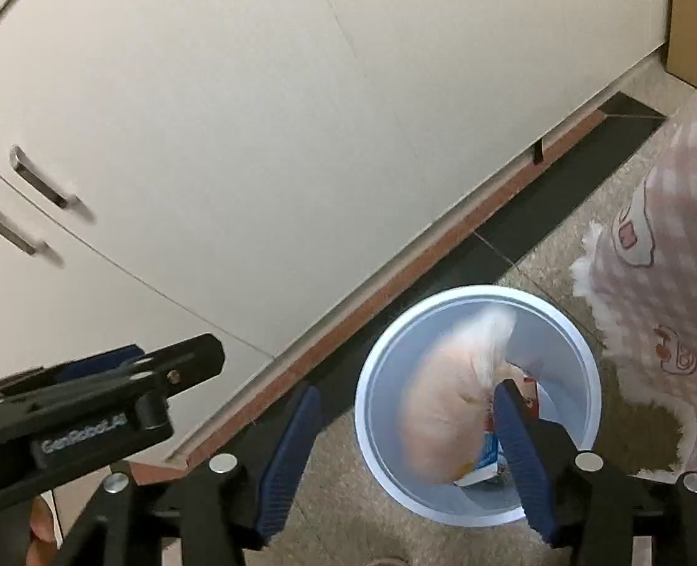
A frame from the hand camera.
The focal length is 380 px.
<question>Which is closer to the camera if you compare the spot at [267, 168] and the spot at [162, 78]?</question>
<answer>the spot at [162, 78]</answer>
<question>Compute the depth of the spot at [241, 9] in camera coordinates.</question>
<answer>300 millimetres</answer>
<question>Identify whichever of the spot at [175, 383] and the spot at [265, 18] lies farther from the camera.</question>
<answer>the spot at [265, 18]</answer>
<question>What depth does the camera see the spot at [669, 194] at?</question>
<answer>136 millimetres</answer>
<question>distance from camera to the spot at [216, 314]?</question>
<answer>556 millimetres</answer>
<question>How far is it from the spot at [241, 9] over to the spot at [265, 18]?</question>
<answer>29 millimetres</answer>
